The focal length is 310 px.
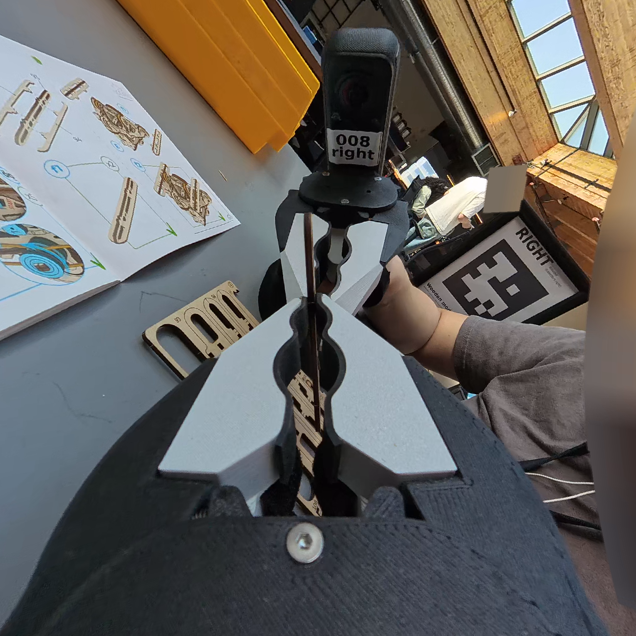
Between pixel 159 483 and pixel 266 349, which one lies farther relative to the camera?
pixel 266 349

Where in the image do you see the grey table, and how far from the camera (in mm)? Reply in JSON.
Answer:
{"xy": [24, 417], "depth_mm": 104}

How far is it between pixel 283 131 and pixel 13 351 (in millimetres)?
373

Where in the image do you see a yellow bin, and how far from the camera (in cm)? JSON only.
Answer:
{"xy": [217, 45], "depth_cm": 33.9}

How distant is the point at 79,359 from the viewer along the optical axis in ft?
0.42

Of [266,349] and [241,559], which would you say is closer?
[241,559]

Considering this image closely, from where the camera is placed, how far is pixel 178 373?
15.4 centimetres

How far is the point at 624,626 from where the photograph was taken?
0.688 feet

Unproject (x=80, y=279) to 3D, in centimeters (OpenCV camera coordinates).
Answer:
(-10.5, -1.7, 13.7)

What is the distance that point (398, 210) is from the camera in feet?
0.72

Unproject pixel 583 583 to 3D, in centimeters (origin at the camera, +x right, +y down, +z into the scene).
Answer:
(20.4, 20.4, 23.4)

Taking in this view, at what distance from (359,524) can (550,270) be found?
2.535 feet

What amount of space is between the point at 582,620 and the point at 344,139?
251 millimetres

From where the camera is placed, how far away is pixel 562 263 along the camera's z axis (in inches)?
25.05

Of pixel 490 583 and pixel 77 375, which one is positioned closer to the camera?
pixel 490 583

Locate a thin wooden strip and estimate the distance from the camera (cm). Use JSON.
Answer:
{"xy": [309, 261], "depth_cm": 16.0}

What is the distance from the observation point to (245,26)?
32.6 centimetres

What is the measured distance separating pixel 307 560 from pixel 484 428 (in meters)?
0.05

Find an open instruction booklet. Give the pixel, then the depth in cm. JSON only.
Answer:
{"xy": [64, 157], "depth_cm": 16.3}

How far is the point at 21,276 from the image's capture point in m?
0.12

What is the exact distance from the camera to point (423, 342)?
1.503 ft
